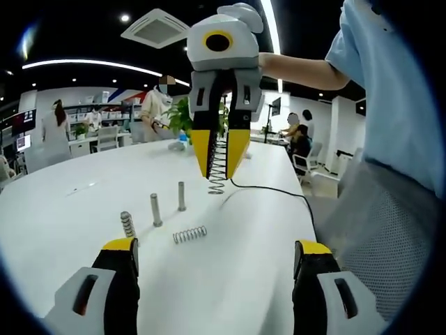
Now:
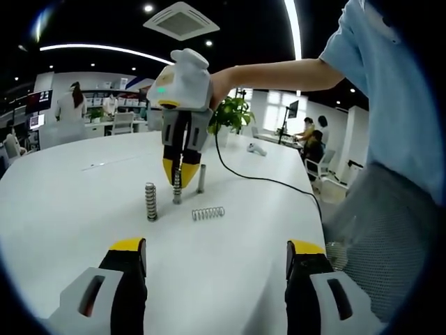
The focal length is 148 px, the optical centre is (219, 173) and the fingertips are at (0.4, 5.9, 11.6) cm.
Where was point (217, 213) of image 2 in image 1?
[199, 233]
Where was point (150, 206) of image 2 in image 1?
[128, 231]
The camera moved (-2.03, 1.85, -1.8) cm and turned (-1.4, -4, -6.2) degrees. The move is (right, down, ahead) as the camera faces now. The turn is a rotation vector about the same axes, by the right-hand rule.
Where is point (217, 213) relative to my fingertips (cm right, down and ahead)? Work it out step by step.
Same point in image 1: (199, 233)
Lens distortion: too large to triangulate
Depth by eye ~ 23.9 cm
Right of the camera ~ -0.3 cm
Down from the camera ~ 6.7 cm
From the fingertips = (right, down, depth) - fingertips = (-0.3, 6.7, 23.9) - (0.4, 5.9, 11.6) = (-0.7, 0.8, 12.3) cm
Would closing now pinch that exact spot? no
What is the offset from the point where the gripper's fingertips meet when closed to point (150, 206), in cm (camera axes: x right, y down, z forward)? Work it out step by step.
Same point in image 1: (128, 231)
Lens distortion: too large to triangulate
Depth by eye ~ 18.5 cm
Right of the camera ~ -9.4 cm
Down from the camera ~ 4.6 cm
From the fingertips = (right, down, depth) - fingertips = (-9.4, 4.6, 18.5) - (0.4, 5.9, 11.6) = (-9.8, -1.3, 6.9) cm
Would closing now pinch that exact spot? no
